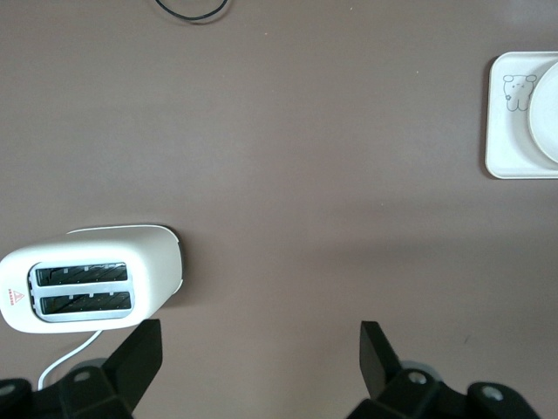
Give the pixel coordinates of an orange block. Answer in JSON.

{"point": null}

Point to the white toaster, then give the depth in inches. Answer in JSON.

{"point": [87, 285], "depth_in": 18.9}

